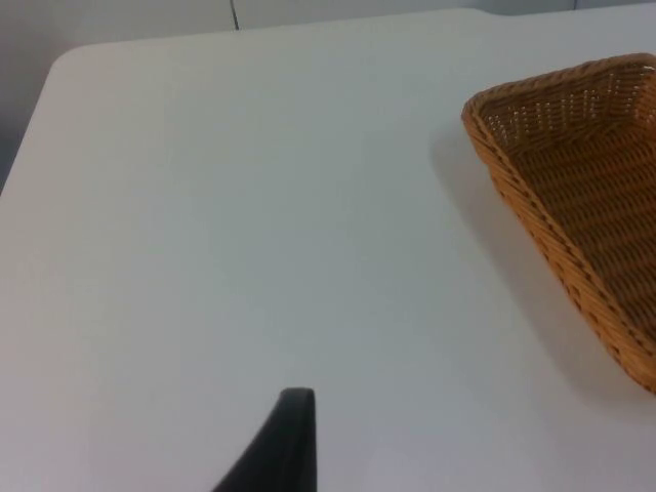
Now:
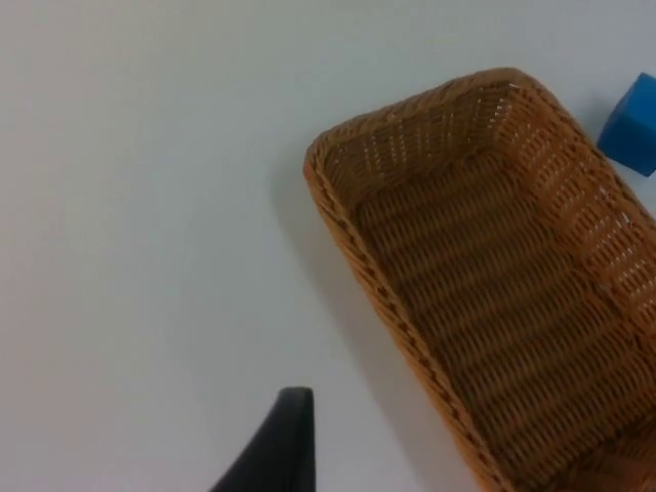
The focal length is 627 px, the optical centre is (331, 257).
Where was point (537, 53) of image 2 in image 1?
out of view
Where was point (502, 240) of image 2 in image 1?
[642, 190]
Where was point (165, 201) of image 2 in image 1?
[347, 160]
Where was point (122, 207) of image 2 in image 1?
[314, 163]
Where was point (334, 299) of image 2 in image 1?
[483, 230]
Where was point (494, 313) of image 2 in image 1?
[633, 241]
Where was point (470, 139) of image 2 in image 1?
[611, 116]
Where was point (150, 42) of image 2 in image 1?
[343, 64]
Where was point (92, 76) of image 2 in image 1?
[299, 84]
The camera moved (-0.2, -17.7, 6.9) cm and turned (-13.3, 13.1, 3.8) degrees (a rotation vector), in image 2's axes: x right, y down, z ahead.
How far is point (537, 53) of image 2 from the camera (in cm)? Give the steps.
Match in image 1: out of view, so can't triangulate
Depth by eye ≈ 55.9 cm
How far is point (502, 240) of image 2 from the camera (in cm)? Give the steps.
Match in image 1: (642, 190)
Lens distortion: small
With the camera's turn undone = (642, 190) rotated by (13.3, -13.1, -3.8) degrees = (481, 32)
Disparity in y = 32 - 240 = -208 px
Pixels from centre = 32 - 257 = -225 px
Depth = (focal length * move down - pixels from centre * move ahead) / disparity = (627 * (-17.7) - (-225) * 6.9) / (-208) = (-11097.9 - (-1552.5)) / (-208) = -9545.4 / (-208) = 45.9 cm
